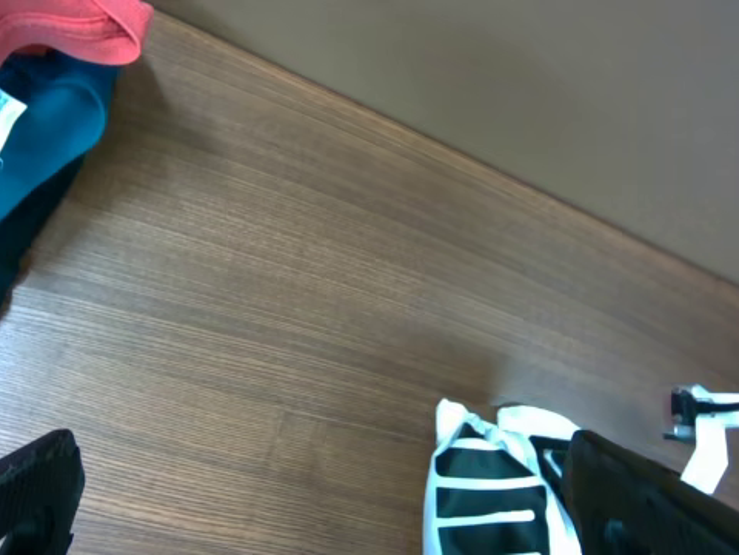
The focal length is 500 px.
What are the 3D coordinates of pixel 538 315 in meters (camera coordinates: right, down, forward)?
(0.163, 0.037, 0.501)

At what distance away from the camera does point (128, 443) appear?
0.33 meters

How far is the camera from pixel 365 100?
0.46m

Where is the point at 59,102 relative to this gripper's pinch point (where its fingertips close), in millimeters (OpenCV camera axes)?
(-169, -134, 175)

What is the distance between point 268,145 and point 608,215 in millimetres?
367

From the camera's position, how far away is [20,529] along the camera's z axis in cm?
7.6

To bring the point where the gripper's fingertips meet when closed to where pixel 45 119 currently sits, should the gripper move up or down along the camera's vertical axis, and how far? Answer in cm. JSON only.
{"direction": "up", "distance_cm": 12.4}

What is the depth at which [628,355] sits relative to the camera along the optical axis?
1.765 ft

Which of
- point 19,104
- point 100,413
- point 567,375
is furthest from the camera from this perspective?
point 567,375

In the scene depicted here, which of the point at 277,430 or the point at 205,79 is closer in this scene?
the point at 277,430

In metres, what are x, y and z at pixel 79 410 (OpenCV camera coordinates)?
(-0.199, 0.091, 0.324)

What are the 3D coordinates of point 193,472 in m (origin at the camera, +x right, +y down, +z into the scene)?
(-0.126, 0.139, 0.346)

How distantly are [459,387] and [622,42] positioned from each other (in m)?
0.29

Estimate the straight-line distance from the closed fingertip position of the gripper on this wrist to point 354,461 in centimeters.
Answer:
32.2

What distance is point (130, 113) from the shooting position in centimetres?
38.0

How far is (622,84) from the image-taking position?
0.38 metres

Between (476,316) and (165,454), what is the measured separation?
0.947 feet

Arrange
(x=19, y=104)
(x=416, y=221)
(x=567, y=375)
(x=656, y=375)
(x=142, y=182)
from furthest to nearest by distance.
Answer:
(x=656, y=375) > (x=567, y=375) > (x=416, y=221) > (x=142, y=182) > (x=19, y=104)

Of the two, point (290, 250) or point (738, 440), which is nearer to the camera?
point (290, 250)

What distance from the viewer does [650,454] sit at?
1.710 feet

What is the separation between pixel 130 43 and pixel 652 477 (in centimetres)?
29.4

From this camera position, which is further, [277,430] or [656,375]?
[656,375]

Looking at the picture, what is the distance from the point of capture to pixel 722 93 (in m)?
0.37

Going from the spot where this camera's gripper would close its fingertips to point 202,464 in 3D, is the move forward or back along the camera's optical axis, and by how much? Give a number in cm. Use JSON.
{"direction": "forward", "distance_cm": 25.5}

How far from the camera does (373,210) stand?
1.479 ft

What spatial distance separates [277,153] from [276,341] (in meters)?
0.16

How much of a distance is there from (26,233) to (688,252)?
64.8cm
